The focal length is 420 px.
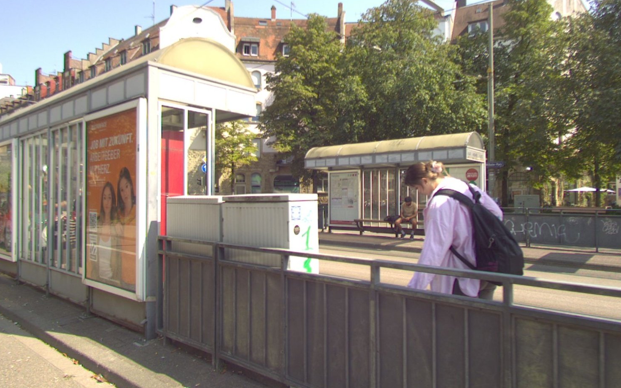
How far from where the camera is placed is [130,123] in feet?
13.1

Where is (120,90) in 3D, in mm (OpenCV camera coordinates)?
(-1956, -1030, 4259)

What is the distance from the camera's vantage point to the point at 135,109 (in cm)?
395

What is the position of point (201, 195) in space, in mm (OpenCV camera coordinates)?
(-1003, 11, 3814)

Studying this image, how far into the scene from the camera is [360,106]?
78.6 feet

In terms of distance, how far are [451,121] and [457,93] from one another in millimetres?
1544

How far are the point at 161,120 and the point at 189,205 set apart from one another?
0.91 metres

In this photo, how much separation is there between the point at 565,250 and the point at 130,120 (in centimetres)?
999

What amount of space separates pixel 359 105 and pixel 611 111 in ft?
37.3

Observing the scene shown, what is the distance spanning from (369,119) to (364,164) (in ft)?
45.6

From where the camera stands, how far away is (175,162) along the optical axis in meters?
4.34

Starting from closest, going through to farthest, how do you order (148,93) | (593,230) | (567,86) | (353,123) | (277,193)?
(277,193) → (148,93) → (593,230) → (567,86) → (353,123)

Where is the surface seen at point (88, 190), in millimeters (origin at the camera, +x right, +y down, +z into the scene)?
(-2461, -38, 4605)

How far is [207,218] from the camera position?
3.43 metres

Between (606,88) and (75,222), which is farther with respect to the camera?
(606,88)

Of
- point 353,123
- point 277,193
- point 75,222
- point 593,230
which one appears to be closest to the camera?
point 277,193

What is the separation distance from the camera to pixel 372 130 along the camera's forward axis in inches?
1004

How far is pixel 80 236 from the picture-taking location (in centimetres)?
497

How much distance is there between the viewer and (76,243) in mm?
5515

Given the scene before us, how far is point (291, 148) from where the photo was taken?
2678cm

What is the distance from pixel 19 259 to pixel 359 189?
962 cm

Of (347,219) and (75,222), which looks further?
(347,219)

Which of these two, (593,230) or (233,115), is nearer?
(233,115)
